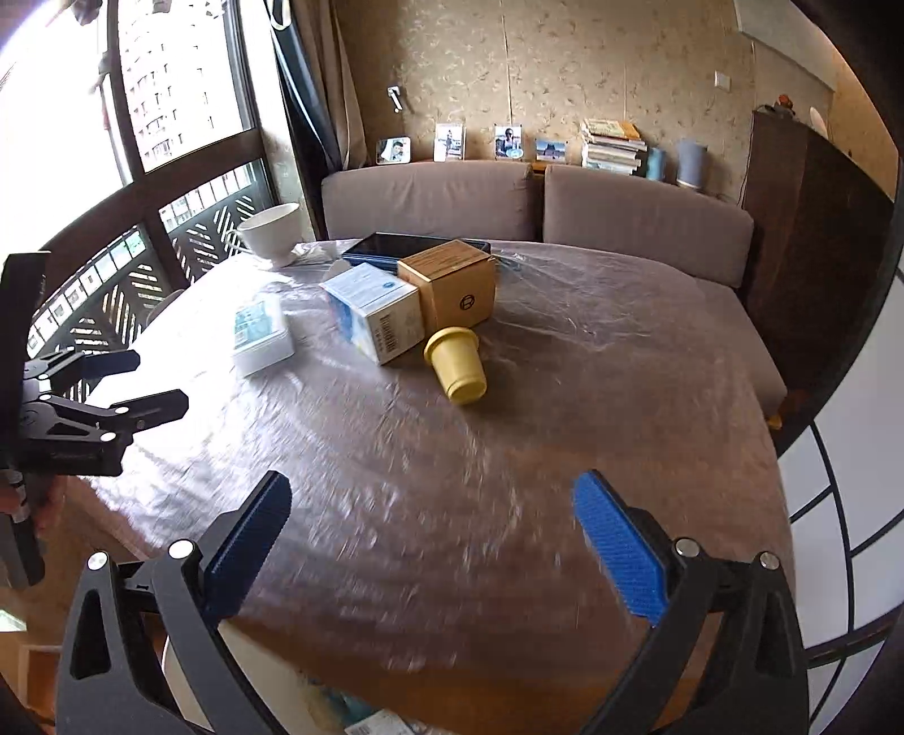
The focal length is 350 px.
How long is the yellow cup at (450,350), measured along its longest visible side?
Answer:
1.9 in
